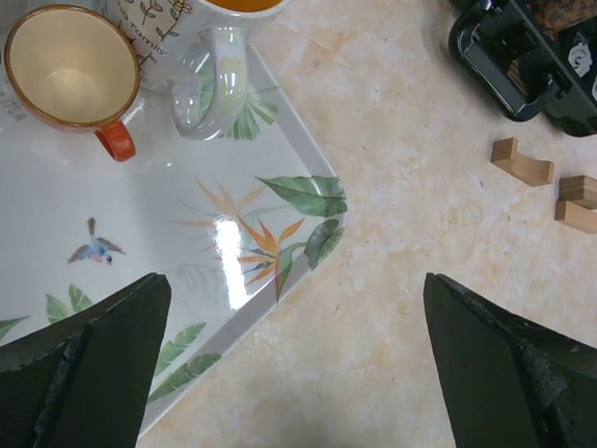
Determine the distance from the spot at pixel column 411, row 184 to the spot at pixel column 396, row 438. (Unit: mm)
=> 233 mm
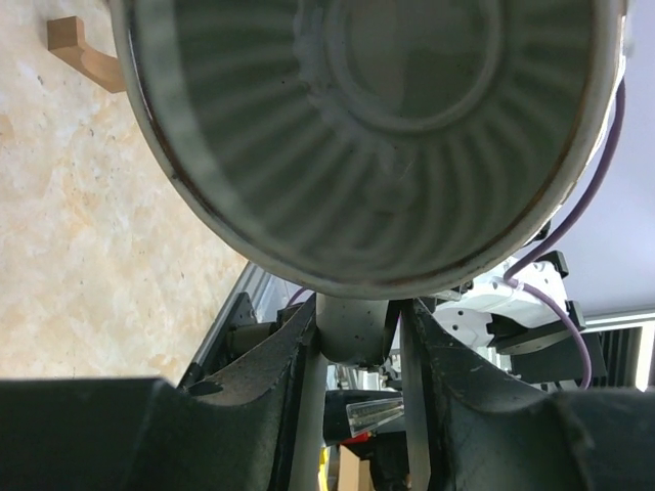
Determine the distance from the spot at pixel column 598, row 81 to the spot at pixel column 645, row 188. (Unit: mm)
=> 855 mm
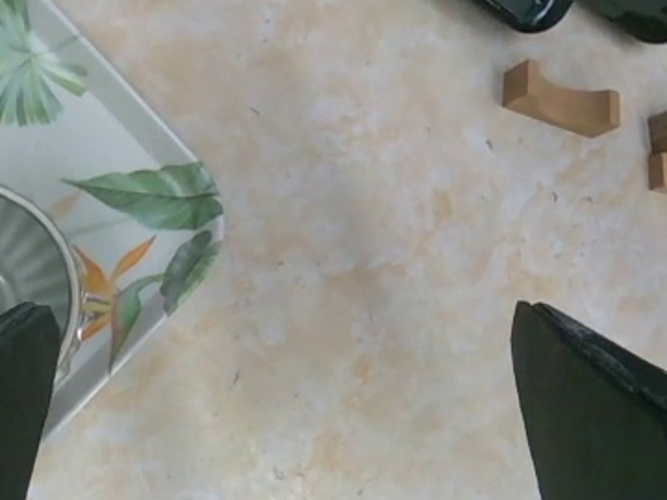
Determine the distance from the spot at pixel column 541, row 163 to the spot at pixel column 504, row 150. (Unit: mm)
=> 29 mm
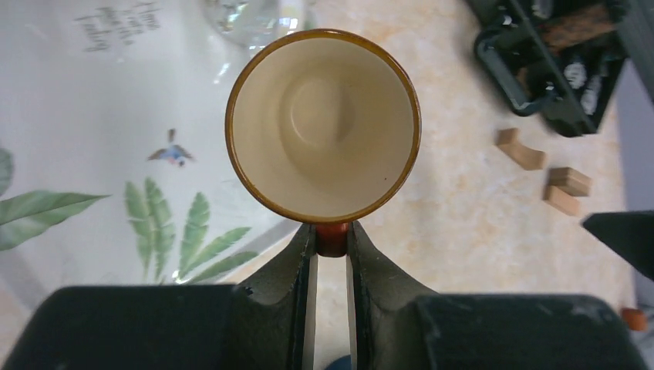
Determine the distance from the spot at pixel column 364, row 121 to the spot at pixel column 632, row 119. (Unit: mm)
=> 759 mm
